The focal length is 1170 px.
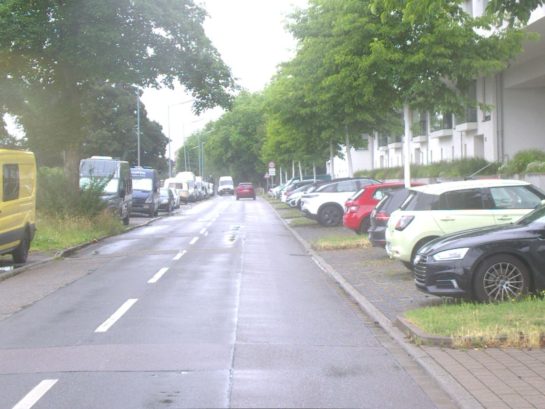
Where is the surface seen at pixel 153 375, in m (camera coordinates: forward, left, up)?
(9.60, 0.98, -1.39)

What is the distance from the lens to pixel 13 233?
2317 cm

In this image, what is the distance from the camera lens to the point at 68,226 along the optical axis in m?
37.1

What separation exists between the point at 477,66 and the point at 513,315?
16297 mm

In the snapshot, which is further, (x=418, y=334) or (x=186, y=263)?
(x=186, y=263)

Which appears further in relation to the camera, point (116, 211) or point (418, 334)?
point (116, 211)

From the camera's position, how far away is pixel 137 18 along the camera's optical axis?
38225mm

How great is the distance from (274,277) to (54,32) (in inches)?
699

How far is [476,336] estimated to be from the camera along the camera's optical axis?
11219 millimetres

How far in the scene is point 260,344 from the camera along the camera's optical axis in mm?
11573

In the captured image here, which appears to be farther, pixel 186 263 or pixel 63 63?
pixel 63 63

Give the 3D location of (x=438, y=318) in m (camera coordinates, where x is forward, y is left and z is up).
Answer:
(12.52, -1.77, -1.21)

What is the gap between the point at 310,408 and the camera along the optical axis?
27.0ft

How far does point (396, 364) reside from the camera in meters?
10.3

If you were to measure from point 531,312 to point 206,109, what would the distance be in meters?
29.9

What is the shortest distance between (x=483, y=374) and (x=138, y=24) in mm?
29887

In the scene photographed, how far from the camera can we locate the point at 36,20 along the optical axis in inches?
1375

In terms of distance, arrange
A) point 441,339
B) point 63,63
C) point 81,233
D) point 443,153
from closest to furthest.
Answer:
point 441,339 → point 81,233 → point 63,63 → point 443,153

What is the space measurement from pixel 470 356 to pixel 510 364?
527mm

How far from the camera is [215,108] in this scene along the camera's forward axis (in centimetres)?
4137

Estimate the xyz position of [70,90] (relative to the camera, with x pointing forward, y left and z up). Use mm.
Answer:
(37870, 6557, 3686)

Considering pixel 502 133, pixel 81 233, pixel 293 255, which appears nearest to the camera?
pixel 293 255

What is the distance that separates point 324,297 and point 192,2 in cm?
2440
